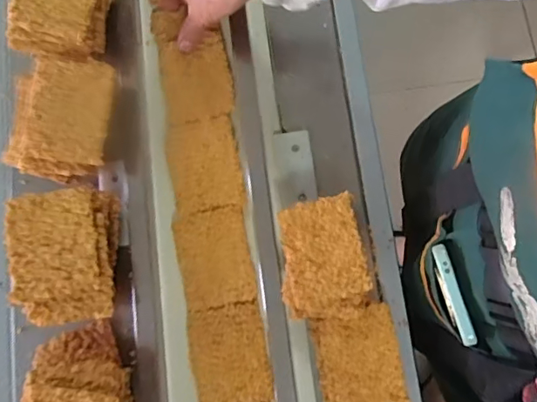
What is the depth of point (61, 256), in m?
0.436
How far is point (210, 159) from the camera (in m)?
0.510
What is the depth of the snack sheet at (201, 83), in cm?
52.4
